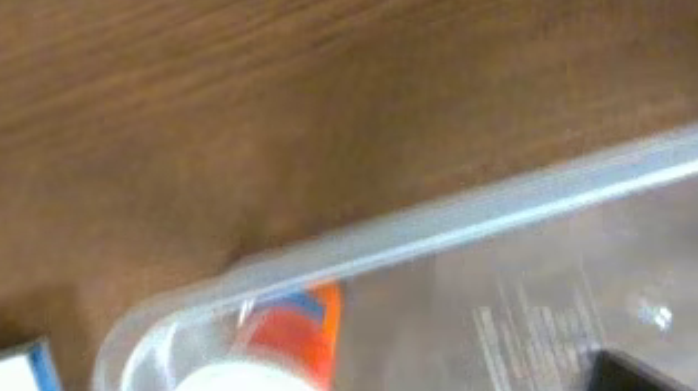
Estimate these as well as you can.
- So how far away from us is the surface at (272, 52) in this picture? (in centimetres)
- I'd say 26.5 cm.
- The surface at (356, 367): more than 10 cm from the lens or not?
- yes
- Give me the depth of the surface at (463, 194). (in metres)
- That's 0.270 m.
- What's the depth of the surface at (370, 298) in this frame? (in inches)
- It's about 10.7 in away.
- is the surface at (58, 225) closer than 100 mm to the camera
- no
